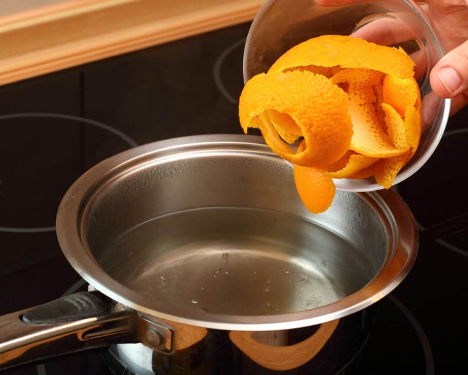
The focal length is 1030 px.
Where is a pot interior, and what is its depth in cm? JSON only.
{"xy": [231, 234], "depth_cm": 58.9}
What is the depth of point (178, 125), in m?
0.696
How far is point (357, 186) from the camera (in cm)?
53.1
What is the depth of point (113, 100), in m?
0.718
